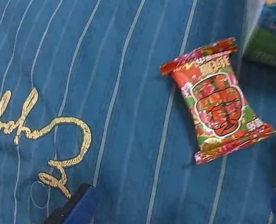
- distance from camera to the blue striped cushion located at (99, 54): 24.4 centimetres.
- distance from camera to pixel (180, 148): 20.6 centimetres.
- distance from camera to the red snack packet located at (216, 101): 18.5 centimetres.
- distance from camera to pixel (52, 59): 25.9 centimetres.
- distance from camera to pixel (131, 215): 20.6 centimetres.
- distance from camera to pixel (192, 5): 23.1 centimetres.
